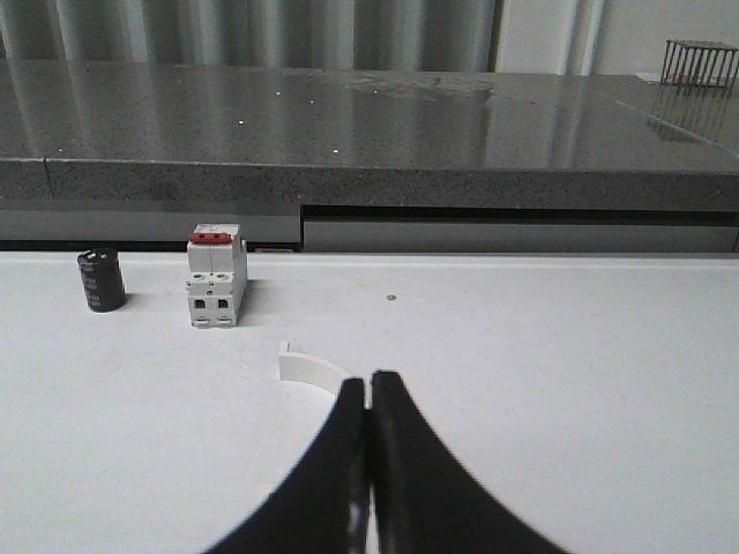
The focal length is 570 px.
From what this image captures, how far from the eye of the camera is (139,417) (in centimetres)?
36.9

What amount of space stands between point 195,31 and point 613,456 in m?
1.04

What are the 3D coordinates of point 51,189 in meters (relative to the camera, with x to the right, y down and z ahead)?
(-0.291, -0.068, 0.531)

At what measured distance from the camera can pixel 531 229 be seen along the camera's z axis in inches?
23.41

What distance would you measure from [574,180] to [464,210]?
4.33 inches

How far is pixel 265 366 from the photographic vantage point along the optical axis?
1.380ft

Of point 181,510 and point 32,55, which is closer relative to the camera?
point 181,510

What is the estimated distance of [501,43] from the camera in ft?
3.66

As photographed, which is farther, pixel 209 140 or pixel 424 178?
pixel 209 140

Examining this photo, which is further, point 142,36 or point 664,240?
point 142,36

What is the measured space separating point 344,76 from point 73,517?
0.86 m

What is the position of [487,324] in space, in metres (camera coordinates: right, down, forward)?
(0.102, 0.051, 0.477)

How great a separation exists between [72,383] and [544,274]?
1.376 ft

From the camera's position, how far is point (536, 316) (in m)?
0.49

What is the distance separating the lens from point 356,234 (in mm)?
592

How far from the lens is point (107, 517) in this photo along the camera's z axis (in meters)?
0.30

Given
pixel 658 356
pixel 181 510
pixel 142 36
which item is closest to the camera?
pixel 181 510

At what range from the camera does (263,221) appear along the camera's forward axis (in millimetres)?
580

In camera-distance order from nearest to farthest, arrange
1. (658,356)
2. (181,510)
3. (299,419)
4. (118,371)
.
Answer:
(181,510)
(299,419)
(118,371)
(658,356)

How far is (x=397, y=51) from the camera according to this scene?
111.6 centimetres

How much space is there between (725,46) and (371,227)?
2.813 ft

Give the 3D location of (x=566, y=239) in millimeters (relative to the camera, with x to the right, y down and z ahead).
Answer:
(211, -25, 602)

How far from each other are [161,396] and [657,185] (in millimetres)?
477
